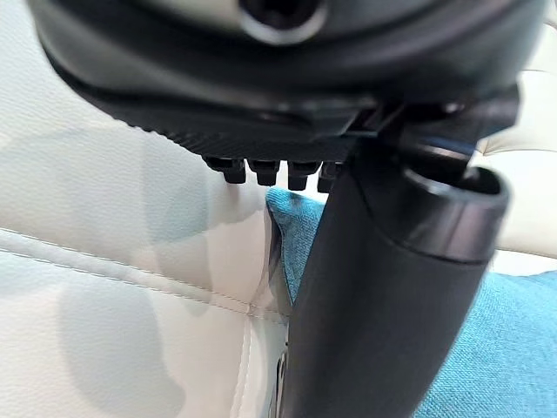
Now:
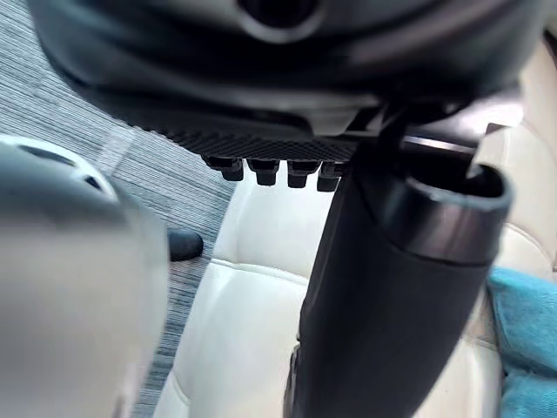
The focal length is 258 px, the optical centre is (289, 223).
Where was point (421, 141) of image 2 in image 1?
moved
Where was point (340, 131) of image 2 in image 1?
on the gripper
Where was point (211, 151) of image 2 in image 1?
on the gripper
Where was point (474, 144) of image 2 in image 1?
on the gripper
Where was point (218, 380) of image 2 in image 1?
out of view
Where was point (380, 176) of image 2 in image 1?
on the gripper
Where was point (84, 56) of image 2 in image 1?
on the gripper
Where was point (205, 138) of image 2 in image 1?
on the gripper
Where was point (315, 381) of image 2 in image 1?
on the gripper
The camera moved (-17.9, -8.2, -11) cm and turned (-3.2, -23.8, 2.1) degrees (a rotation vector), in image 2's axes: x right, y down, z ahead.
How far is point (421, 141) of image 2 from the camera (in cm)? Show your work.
In image 1: it moved, so can't triangulate
Depth by eye ≈ 4.7 cm
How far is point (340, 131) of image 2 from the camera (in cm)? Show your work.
In image 1: it moves with the camera, so can't triangulate
Depth by eye ≈ 5.1 cm
